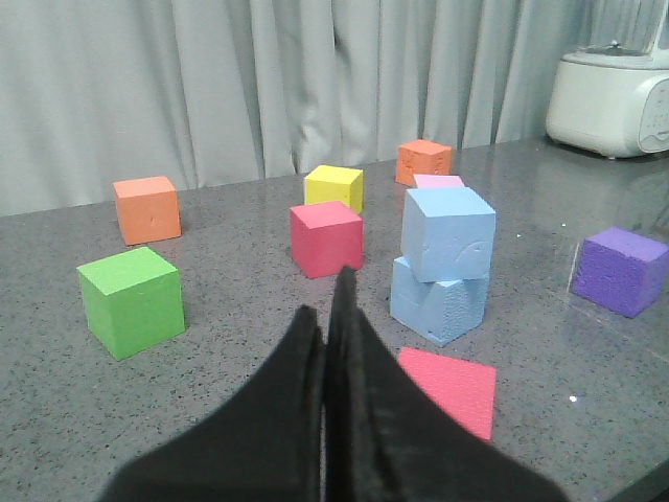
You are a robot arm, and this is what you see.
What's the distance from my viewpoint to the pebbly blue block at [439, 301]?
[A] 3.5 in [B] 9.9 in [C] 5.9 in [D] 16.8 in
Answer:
[D]
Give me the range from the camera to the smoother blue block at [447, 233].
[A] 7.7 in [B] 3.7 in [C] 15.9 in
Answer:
[C]
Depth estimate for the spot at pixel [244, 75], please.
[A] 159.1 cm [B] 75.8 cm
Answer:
[B]
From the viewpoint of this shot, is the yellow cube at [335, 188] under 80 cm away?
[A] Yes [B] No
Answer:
[A]
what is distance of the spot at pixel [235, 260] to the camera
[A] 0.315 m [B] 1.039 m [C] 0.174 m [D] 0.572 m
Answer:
[D]
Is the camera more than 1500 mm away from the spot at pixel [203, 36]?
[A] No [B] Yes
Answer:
[A]
